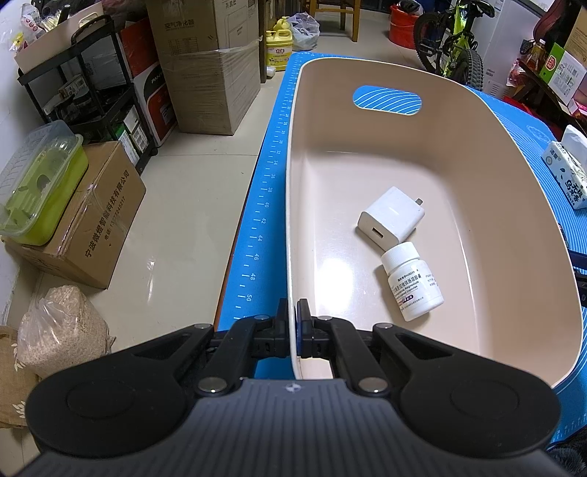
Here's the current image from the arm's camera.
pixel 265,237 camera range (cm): 26
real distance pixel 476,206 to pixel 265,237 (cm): 22
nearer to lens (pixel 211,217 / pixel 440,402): pixel 440,402
